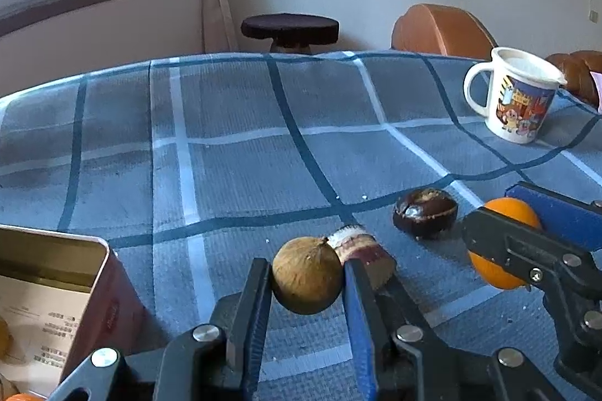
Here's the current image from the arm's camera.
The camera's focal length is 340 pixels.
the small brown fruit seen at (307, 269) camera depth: 4.3 inches
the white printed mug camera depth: 12.3 inches
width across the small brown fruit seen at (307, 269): 0.9 inches
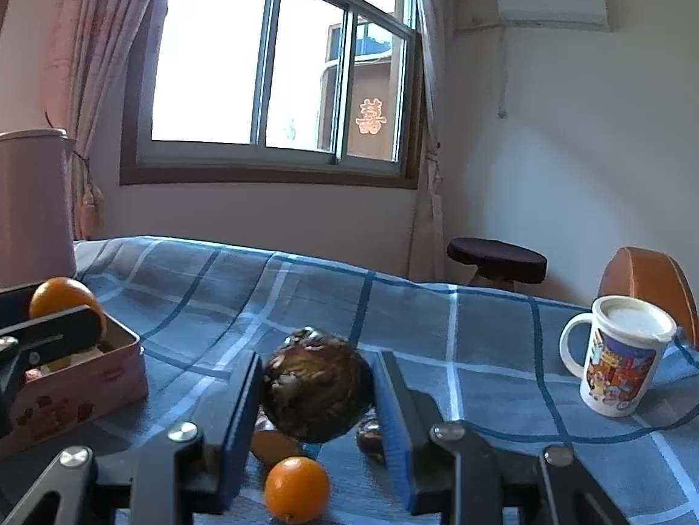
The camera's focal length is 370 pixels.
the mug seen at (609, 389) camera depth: 9.9 inches
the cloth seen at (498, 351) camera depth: 14.1 inches
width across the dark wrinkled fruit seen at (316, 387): 1.4 inches
